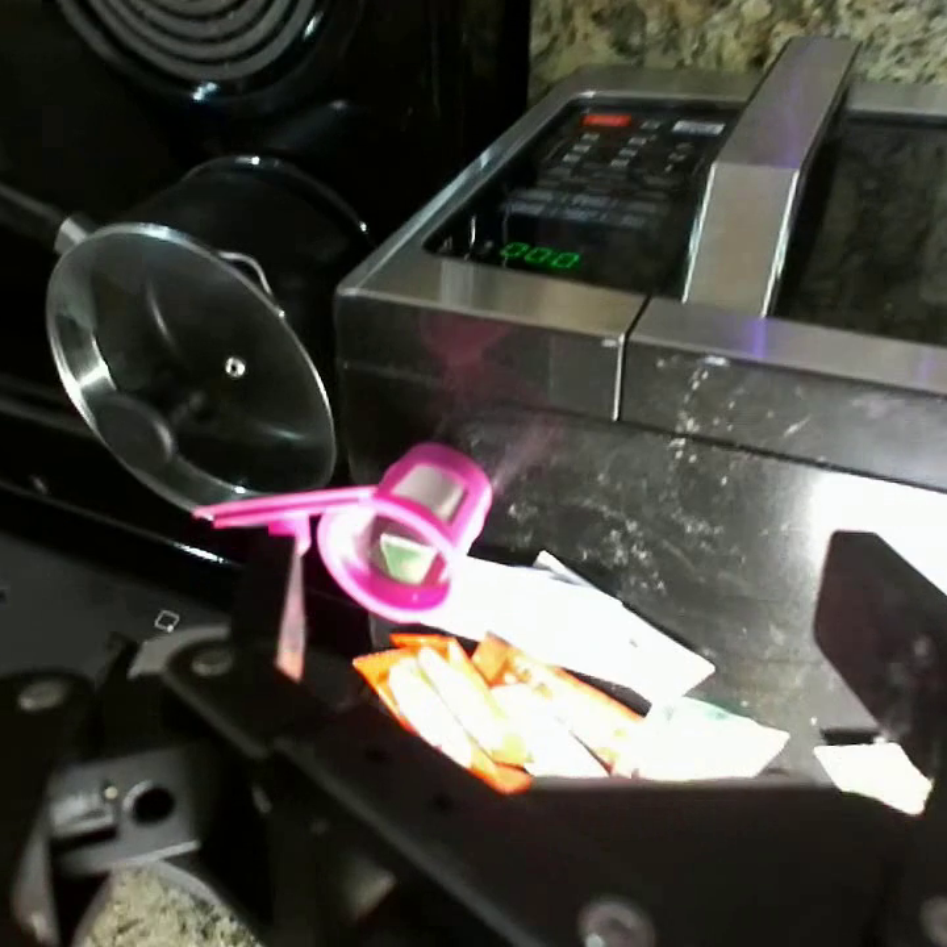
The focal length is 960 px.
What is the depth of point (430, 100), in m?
0.510
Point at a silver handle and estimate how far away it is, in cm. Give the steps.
Position in the image: (743, 225)
Edge pixels: (719, 155), (801, 183)
Span in the image = sqrt((801 - 719)**2 + (183 - 155)**2) = 87 px
Actual span ~ 2.5 cm
Distance = focal length * actual span / span in the image = 960 * 2.5 / 87 = 27.6 cm
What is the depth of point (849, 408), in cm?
25.5
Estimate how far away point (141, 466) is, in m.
0.545
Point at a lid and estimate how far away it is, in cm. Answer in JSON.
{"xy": [195, 389], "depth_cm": 55.7}
